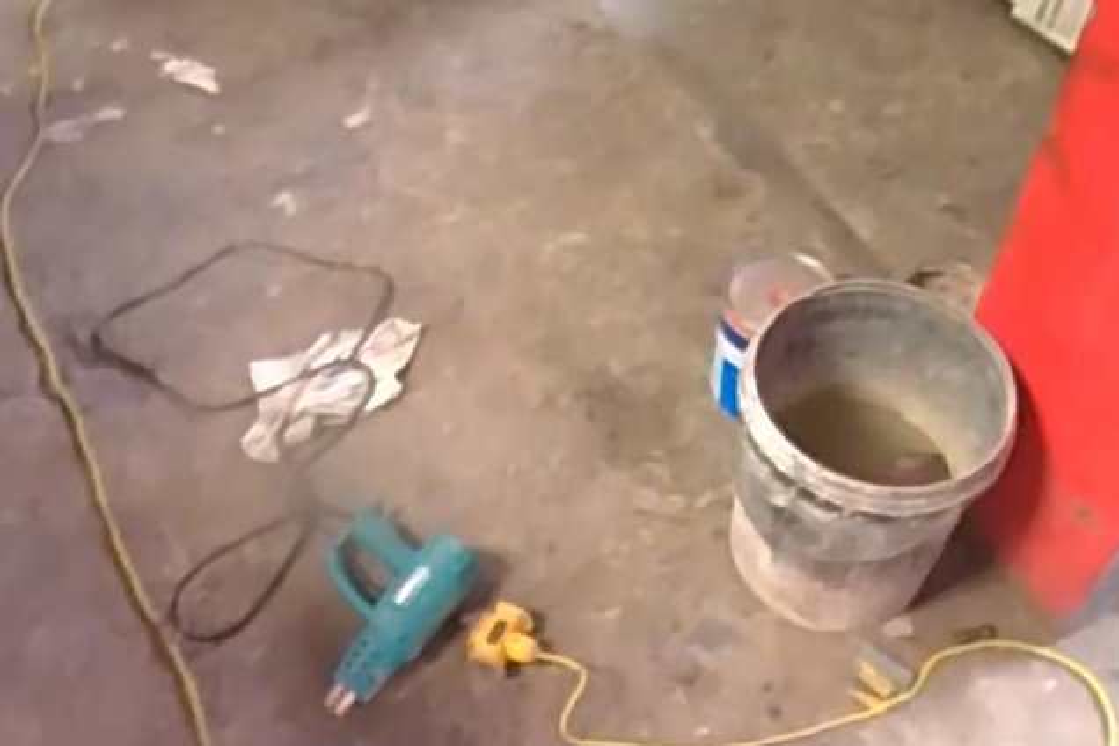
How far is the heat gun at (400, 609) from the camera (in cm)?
151.2
